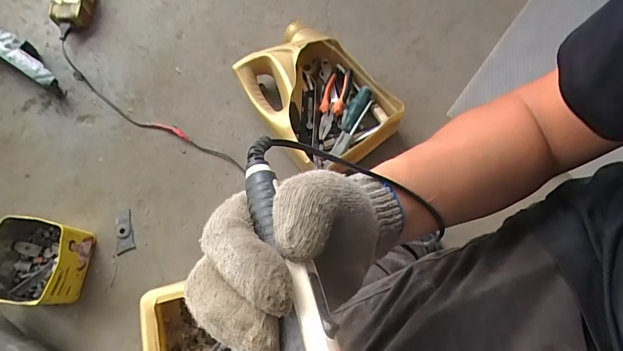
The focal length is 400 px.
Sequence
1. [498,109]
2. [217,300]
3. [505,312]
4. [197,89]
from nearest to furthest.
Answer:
[217,300] < [505,312] < [498,109] < [197,89]

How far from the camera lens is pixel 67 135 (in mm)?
806

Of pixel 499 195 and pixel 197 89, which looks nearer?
pixel 499 195

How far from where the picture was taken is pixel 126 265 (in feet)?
2.363

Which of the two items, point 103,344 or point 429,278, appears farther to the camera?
point 103,344

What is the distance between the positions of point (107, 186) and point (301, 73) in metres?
0.454

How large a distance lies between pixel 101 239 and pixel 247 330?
67.3cm

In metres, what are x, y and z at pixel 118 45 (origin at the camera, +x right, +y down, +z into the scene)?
(-0.417, -0.282, 0.863)

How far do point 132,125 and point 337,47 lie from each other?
44.8cm

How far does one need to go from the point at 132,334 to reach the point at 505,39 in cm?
94.1

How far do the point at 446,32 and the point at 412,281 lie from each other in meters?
0.716

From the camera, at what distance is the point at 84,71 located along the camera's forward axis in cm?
84.5

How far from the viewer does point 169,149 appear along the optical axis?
0.795 metres

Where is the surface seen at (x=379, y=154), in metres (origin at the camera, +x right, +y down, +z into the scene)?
(0.138, -0.043, 0.808)

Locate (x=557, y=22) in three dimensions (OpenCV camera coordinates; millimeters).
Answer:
(533, -332, 861)

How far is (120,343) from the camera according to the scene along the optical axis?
0.699 meters

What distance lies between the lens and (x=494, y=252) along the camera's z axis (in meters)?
0.349

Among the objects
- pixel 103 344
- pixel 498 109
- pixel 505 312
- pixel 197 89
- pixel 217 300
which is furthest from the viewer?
pixel 197 89

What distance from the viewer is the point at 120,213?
0.753 metres

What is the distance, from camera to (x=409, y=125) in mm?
833

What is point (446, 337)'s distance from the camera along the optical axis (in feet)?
0.968

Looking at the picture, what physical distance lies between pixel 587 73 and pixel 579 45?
0.092ft

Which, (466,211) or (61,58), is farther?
(61,58)
